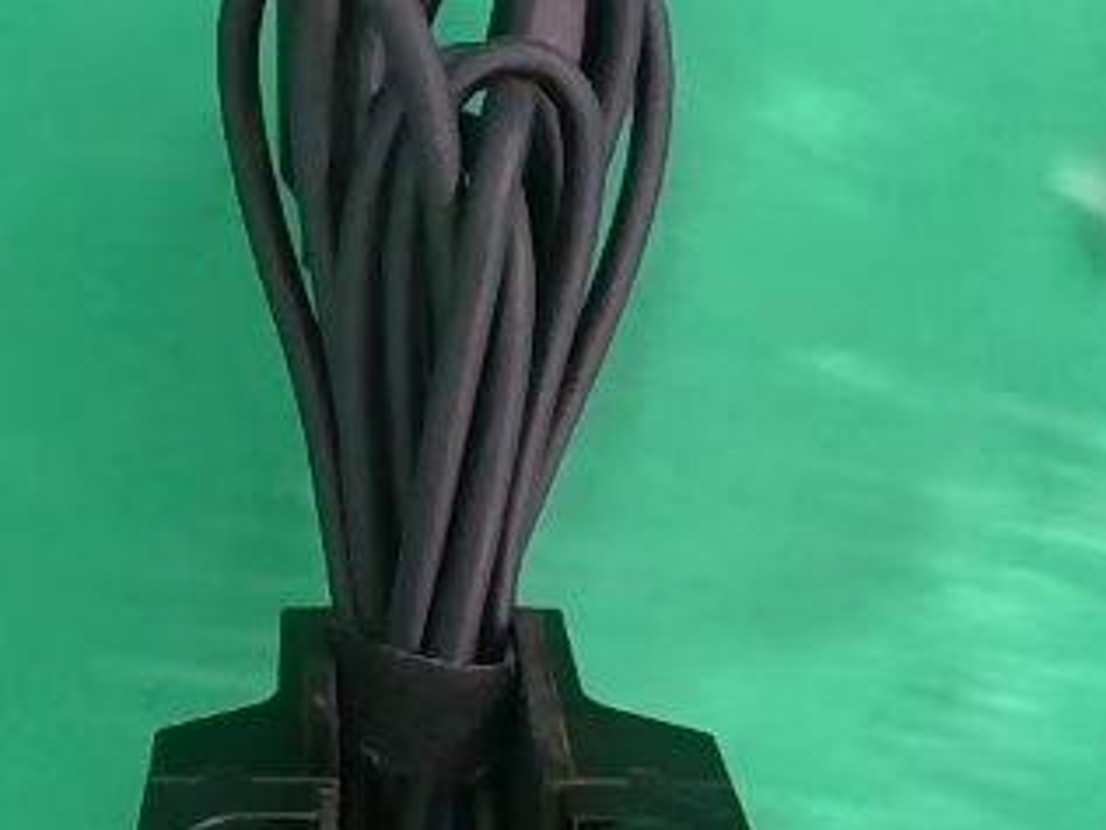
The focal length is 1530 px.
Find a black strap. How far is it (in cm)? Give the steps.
Position in the image: (414, 702)
Endpoints: (338, 694), (495, 726)
Size in pixels = √((495 - 338)² + (726 - 694)²) = 160 px
Real size ≈ 1.6 cm
Depth = focal length · real size / size in pixels = 1530 · 1.6 / 160 = 15.3 cm
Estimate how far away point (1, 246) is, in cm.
19.6
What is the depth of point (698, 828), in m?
0.126
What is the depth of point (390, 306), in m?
0.142
